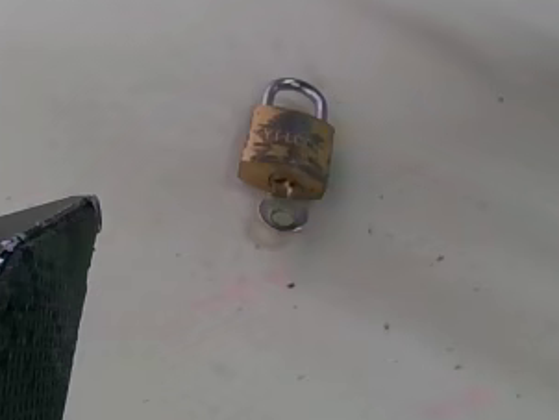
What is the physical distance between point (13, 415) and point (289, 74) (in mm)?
163

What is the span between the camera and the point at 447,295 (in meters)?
0.178

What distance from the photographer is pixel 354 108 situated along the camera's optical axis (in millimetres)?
218

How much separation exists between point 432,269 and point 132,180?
0.077 meters

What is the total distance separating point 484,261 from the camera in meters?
0.189

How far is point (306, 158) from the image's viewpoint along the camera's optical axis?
0.190 metres

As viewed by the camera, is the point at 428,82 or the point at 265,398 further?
the point at 428,82

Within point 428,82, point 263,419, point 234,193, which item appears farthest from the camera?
point 428,82

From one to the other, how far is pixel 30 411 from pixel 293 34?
0.180m

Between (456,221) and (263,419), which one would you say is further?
(456,221)

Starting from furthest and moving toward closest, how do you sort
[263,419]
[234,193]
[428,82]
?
[428,82], [234,193], [263,419]

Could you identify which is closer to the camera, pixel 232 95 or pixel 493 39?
pixel 232 95

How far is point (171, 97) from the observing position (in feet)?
0.658

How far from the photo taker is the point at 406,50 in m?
0.246

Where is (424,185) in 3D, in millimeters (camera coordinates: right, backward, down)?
(40, -202, -7)

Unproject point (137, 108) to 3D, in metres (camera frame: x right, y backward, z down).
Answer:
(-0.038, -0.195, -0.027)

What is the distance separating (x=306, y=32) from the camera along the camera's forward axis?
0.238 metres

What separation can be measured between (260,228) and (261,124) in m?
0.030

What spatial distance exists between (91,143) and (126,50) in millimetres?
39

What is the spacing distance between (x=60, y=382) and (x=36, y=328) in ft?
0.035

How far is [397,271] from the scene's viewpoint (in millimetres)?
179

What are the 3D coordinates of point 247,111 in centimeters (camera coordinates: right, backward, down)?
(-0.9, -20.5, -2.8)

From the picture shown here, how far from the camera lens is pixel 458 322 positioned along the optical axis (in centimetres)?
17.4
